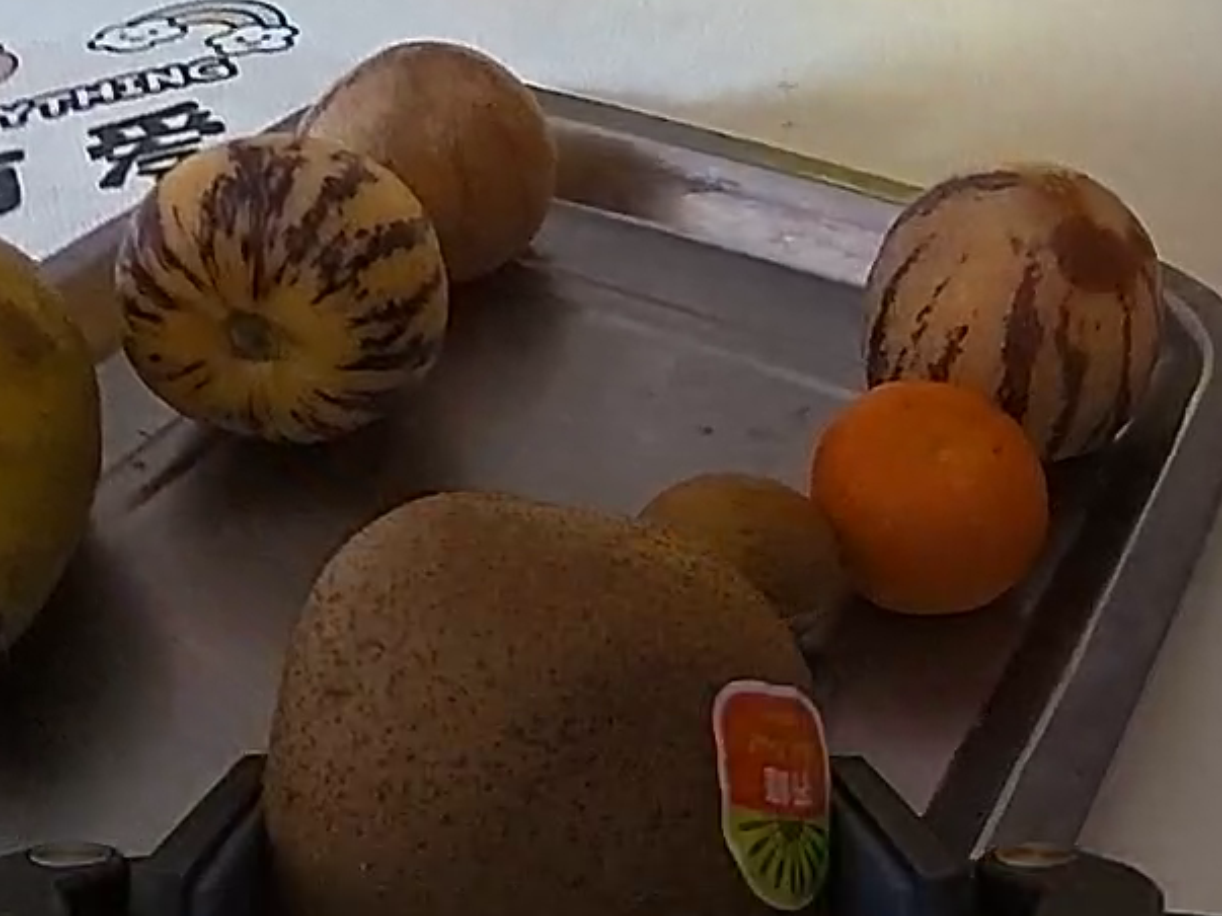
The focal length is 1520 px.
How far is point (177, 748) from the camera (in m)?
0.200
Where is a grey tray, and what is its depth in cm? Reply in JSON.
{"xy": [677, 323], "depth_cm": 27.7}
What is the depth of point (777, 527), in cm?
19.6
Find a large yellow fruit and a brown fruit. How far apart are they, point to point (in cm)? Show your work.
Large yellow fruit: pixel (284, 268), depth: about 22.4 cm
Brown fruit: pixel (519, 908), depth: about 11.1 cm
Offset in the image plane: about 7.2 cm
Depth offset = 22.4 - 11.1 = 11.3 cm
Total distance = sqrt(offset in the image plane^2 + depth offset^2) = sqrt(7.2^2 + 11.3^2) = 13.4 cm
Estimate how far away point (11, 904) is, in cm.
8.9
